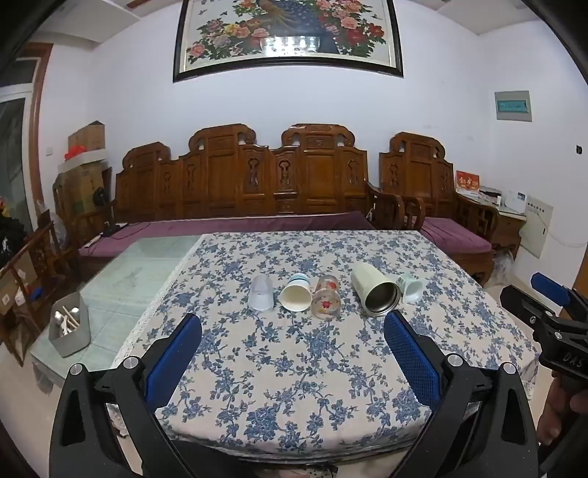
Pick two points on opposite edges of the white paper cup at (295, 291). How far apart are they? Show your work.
Real span ~ 6.8 cm
Edges: (286, 285), (311, 302)
Span in pixels = sqrt((311 - 286)**2 + (302 - 285)**2) = 30 px
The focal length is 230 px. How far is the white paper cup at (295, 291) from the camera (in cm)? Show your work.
Distance = focal length * real span / span in pixels = 230 * 6.8 / 30 = 52.1 cm
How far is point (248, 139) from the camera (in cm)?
146.7
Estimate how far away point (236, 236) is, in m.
0.920
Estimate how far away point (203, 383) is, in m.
0.323
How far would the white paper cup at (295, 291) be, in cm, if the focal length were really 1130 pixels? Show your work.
Distance = focal length * real span / span in pixels = 1130 * 6.8 / 30 = 256.1 cm
